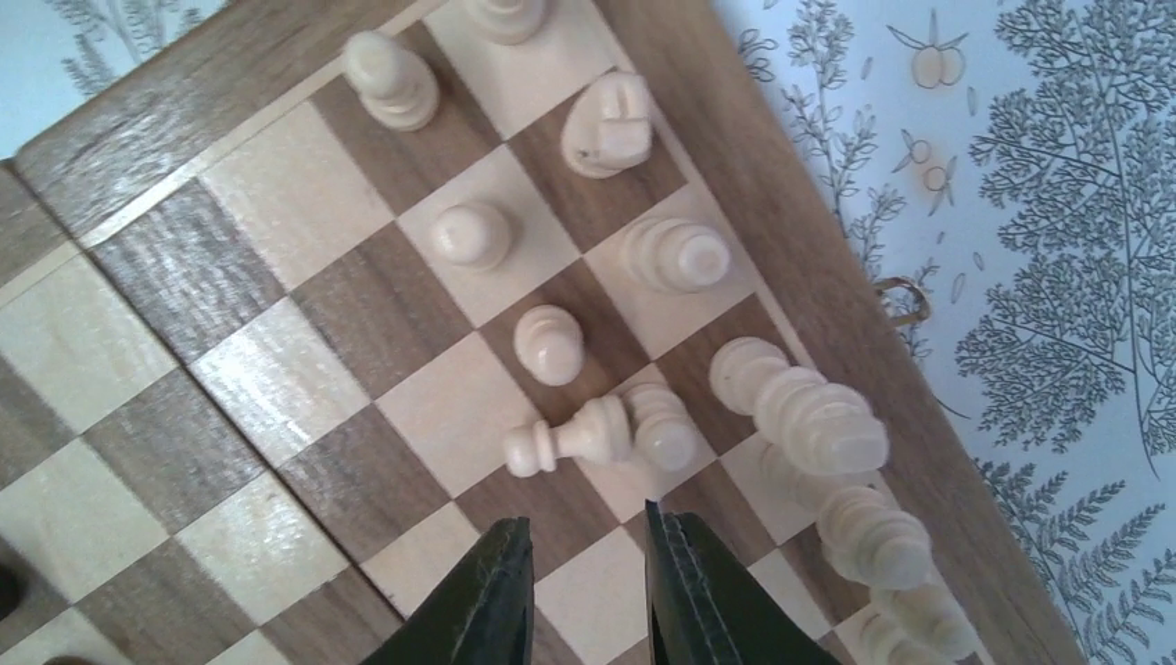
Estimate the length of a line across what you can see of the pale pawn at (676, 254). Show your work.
Actual span ~ 1.4 cm
Opposite edges: (676, 218), (676, 293)
Span in pixels = 293 - 218 = 75 px
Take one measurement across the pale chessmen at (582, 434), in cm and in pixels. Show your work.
Actual span ~ 2.8 cm
Opposite edges: (505, 450), (629, 425)
Span in pixels = sqrt((629 - 505)**2 + (450 - 425)**2) = 126 px
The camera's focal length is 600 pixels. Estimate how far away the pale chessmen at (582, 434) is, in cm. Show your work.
Distance = focal length * actual span / span in pixels = 600 * 2.8 / 126 = 13.3 cm
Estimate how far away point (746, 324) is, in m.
0.14
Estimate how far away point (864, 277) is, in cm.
14.6
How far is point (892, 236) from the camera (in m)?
0.17
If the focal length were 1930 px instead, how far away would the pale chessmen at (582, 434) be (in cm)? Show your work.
Distance = focal length * actual span / span in pixels = 1930 * 2.8 / 126 = 42.9 cm
